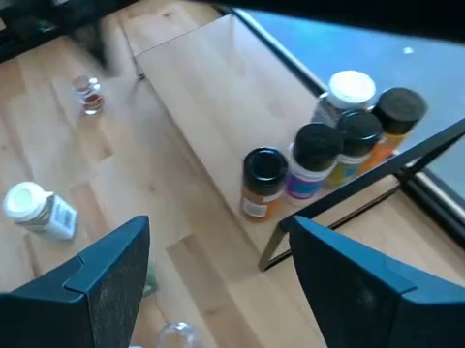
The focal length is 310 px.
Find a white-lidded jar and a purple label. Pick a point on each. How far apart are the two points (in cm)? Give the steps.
White-lidded jar: at (34, 207), depth ≈ 36.1 cm
Purple label: at (300, 188), depth ≈ 34.7 cm
Offset in the image plane ≈ 30.3 cm
Depth offset = 36.1 - 34.7 = 1.4 cm
Total distance = sqrt(offset in the image plane^2 + depth offset^2) = sqrt(30.3^2 + 1.4^2) = 30.3 cm
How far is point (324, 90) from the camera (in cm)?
49.3
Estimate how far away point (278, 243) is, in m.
0.27
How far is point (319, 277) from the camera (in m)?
0.09
